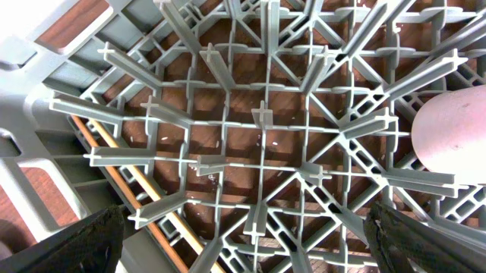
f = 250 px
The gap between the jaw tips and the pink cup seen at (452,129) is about 16.8 centimetres.
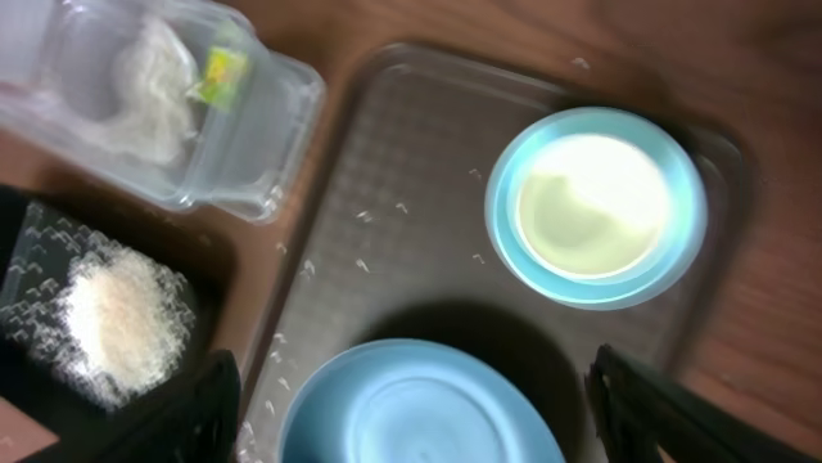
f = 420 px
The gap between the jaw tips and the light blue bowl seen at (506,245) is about 18.5 centimetres.
